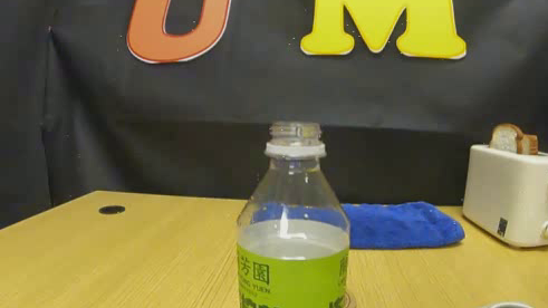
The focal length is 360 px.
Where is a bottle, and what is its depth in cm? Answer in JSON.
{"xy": [290, 252], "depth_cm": 15.4}
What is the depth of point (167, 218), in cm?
58.1
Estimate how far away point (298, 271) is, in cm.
15.5
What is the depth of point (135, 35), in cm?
70.0
